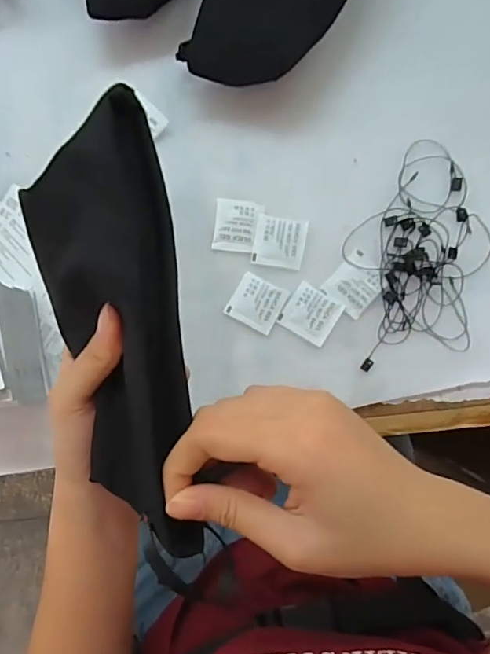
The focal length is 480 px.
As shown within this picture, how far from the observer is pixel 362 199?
1.380 feet

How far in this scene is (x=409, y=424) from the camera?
1.329 ft

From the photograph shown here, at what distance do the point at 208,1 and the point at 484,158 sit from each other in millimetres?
237

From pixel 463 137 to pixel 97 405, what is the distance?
354 mm

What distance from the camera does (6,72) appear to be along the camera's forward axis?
44.0 cm

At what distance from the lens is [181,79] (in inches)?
16.95

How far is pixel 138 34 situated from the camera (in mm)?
442

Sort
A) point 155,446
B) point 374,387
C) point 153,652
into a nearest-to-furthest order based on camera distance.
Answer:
point 155,446, point 153,652, point 374,387

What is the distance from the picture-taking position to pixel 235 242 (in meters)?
0.42

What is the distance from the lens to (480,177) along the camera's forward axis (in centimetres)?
41.7

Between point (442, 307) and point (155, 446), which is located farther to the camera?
point (442, 307)

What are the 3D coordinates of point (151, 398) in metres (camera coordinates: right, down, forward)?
(-0.040, 0.032, 0.202)

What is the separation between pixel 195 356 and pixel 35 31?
0.30 meters

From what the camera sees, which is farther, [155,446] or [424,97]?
[424,97]

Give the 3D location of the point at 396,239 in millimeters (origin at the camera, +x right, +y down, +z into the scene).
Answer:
(120, -65, 415)

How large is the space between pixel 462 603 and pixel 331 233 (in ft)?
1.05

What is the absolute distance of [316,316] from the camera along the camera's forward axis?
0.41 metres

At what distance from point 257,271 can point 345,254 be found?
7.3cm

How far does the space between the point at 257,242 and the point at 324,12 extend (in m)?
0.16

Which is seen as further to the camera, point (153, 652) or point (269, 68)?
point (269, 68)

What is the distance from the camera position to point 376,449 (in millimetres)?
214

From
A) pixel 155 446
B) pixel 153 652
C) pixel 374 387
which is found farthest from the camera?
pixel 374 387

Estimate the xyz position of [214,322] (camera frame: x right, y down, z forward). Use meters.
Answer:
(-0.026, 0.000, 0.406)
